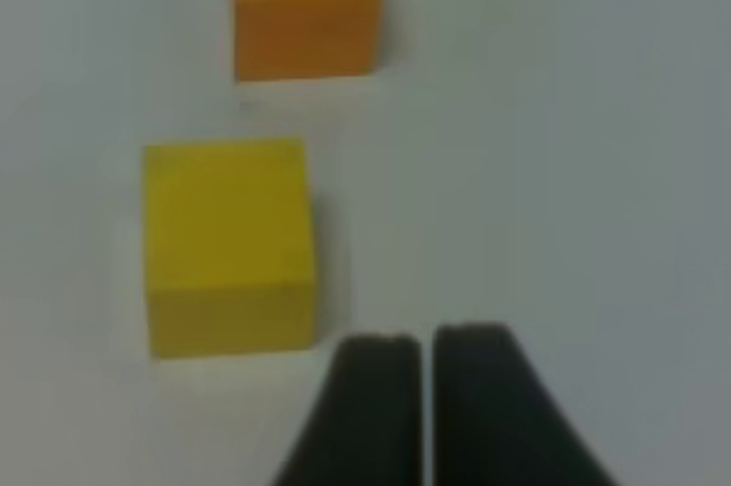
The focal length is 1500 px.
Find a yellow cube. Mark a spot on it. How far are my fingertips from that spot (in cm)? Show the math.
Where the fingertips would meet: pixel (394, 403), depth ~ 12.0 cm
Yellow cube: pixel (228, 230), depth ~ 36.0 cm
Ahead = object depth - fingertip depth = 36.0 - 12.0 = 24.0 cm
Right of the fingertips ~ -3.5 cm
Down from the fingertips ~ 1.8 cm
Total distance = sqrt(ahead**2 + right**2 + down**2) = sqrt(24.0**2 + (-3.5)**2 + 1.8**2) = 24.3 cm
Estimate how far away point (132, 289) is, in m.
0.391
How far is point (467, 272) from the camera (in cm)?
40.3
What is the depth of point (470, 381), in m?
0.105
